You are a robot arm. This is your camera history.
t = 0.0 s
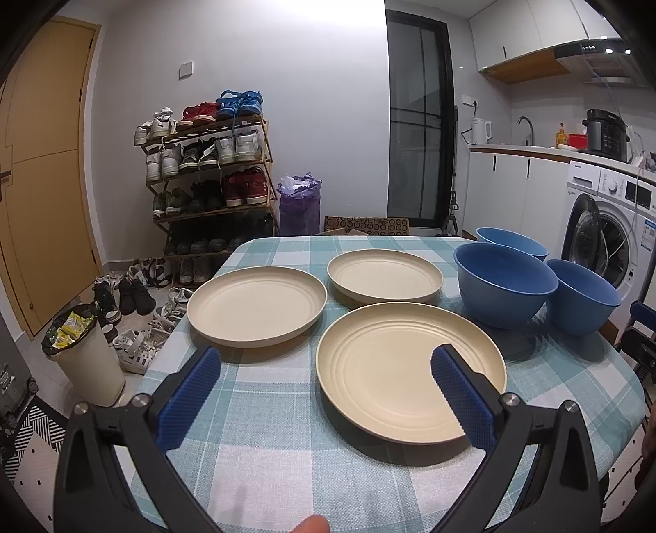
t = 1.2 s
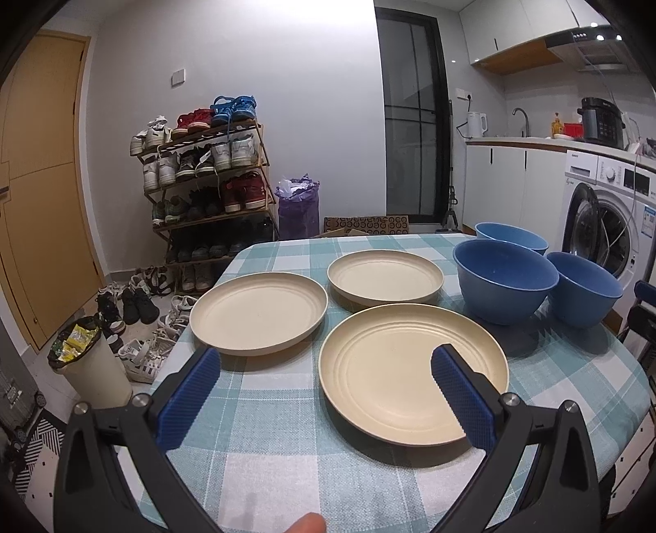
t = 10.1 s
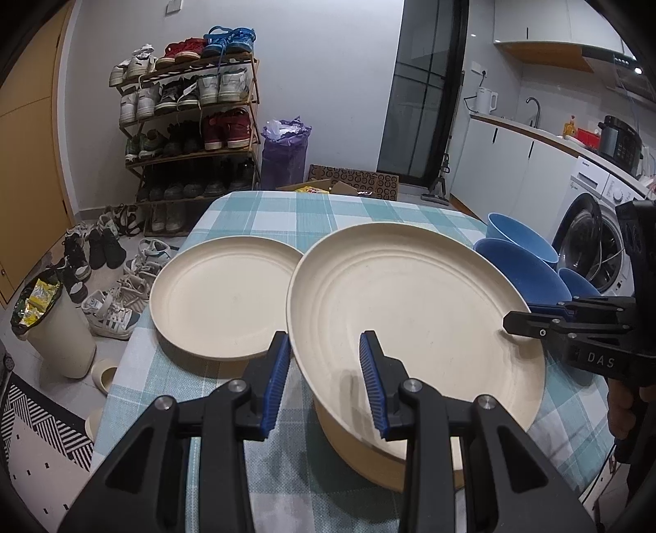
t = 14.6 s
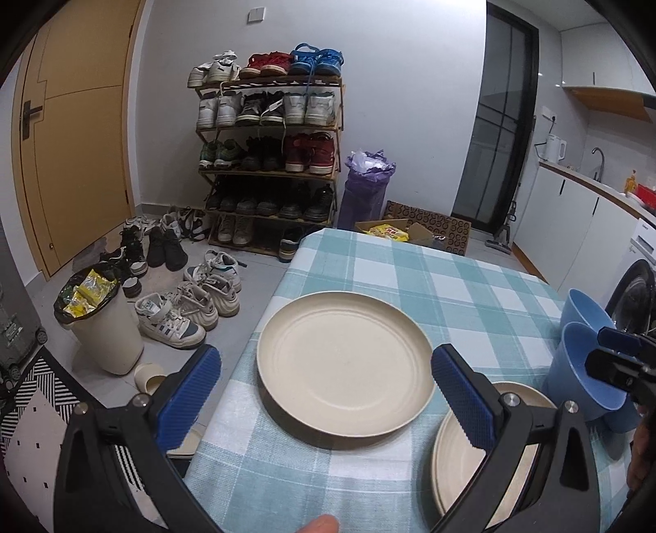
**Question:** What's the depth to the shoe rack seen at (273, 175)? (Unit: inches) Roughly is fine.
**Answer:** roughly 40 inches

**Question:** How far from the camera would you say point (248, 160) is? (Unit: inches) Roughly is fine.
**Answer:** roughly 39 inches

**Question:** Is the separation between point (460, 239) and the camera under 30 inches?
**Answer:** no

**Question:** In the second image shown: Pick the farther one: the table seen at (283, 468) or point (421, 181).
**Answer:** point (421, 181)

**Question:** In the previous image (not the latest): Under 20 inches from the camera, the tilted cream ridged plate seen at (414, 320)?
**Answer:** yes

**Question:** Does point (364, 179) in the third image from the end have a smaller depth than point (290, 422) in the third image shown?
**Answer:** no

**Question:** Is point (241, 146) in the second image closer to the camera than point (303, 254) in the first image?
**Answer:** no

